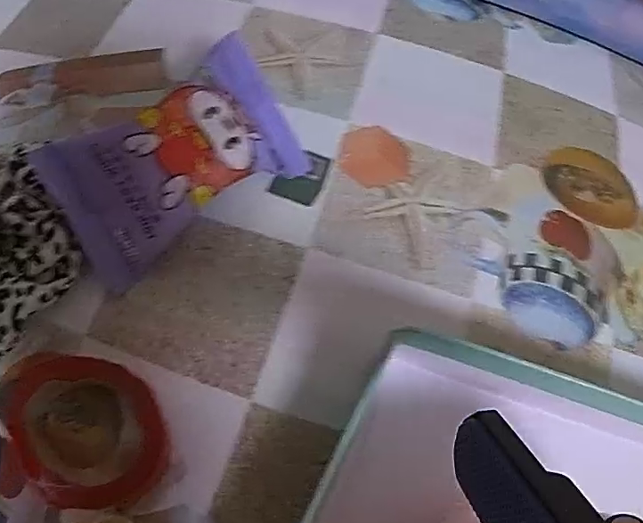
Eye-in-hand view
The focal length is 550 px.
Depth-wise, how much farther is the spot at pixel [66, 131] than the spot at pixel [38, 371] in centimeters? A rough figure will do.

around 6cm

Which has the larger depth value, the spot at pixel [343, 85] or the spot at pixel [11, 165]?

the spot at pixel [343, 85]

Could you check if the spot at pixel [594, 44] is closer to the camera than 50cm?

yes

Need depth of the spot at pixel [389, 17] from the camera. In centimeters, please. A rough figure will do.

around 26cm

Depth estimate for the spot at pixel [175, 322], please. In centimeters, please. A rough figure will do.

around 19cm

